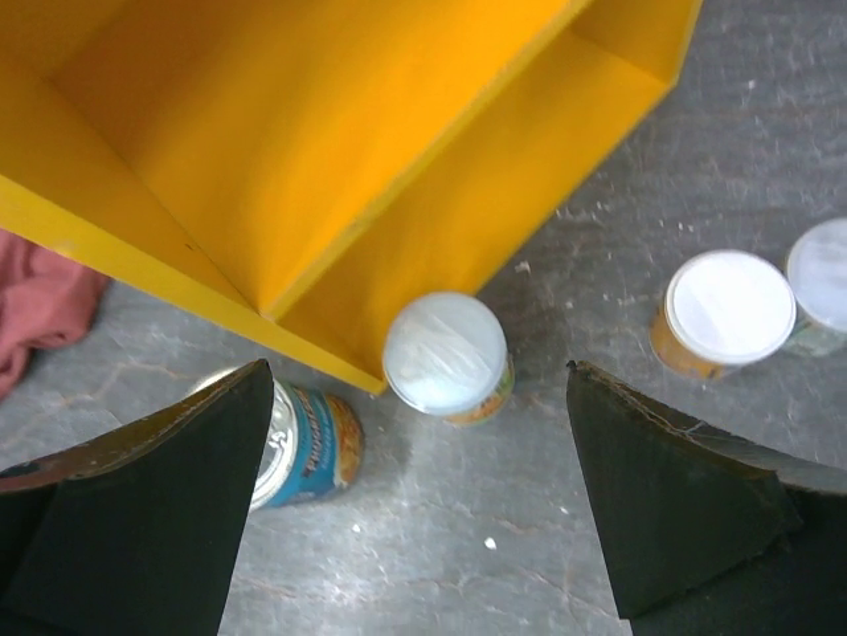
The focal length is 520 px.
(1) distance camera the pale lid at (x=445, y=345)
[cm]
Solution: Around 30.9 centimeters
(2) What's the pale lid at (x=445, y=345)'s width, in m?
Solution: Around 0.074 meters
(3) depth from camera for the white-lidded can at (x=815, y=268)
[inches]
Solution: Around 11.3 inches
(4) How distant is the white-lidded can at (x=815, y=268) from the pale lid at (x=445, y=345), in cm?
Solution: Around 21.3 centimeters
